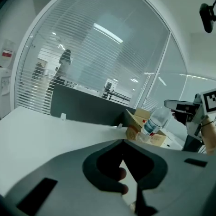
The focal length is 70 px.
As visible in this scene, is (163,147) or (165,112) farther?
(163,147)

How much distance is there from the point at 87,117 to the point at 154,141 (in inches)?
21.16

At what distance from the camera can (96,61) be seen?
19.78 inches

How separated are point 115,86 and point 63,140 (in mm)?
574

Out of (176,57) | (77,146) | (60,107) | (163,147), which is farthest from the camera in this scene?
(176,57)

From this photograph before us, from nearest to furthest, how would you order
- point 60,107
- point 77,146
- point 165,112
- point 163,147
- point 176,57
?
point 165,112 → point 77,146 → point 60,107 → point 163,147 → point 176,57

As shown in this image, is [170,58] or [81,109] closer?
[81,109]

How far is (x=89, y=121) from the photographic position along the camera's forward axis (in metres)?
0.606

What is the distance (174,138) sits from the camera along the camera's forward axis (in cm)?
92.7

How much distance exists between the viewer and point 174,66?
2.420 ft

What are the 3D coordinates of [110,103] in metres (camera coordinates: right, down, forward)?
(0.019, -0.044, 0.602)

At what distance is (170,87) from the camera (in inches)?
34.58

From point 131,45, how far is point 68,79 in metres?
0.628

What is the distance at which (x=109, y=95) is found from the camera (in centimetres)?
65.3

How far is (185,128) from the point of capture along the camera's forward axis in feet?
3.100

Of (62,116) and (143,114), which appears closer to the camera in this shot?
(62,116)

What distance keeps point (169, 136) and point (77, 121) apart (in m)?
1.515

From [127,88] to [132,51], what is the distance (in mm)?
375

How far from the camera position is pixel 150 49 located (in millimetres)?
540

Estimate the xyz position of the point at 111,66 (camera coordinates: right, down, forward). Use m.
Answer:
(0.022, -0.357, 0.551)

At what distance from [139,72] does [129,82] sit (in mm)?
169

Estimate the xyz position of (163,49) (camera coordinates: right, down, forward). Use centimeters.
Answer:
(70.1, -80.3, 57.0)

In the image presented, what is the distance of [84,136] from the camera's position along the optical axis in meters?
0.460
